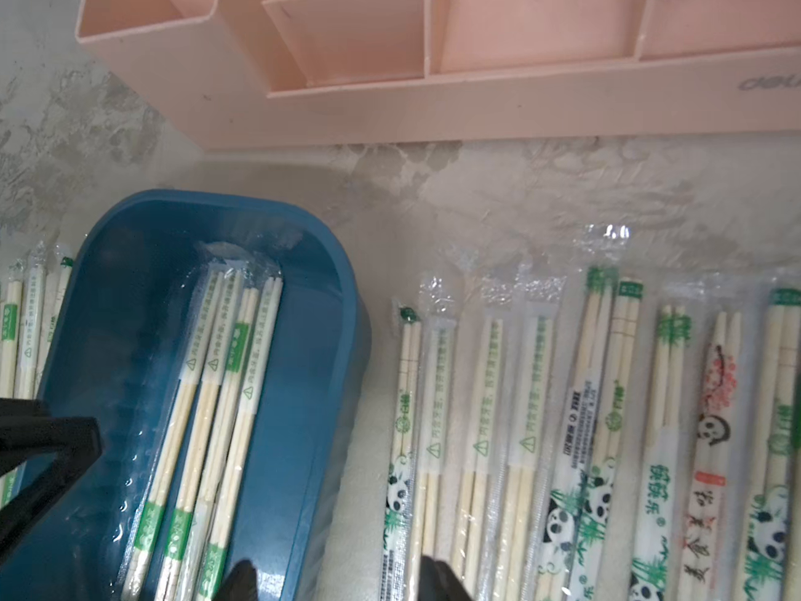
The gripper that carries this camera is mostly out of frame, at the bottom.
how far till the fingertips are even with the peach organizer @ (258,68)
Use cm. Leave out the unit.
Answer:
17.4
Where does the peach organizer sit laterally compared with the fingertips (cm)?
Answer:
left: 4.1
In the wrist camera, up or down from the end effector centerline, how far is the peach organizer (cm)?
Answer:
up: 11.5
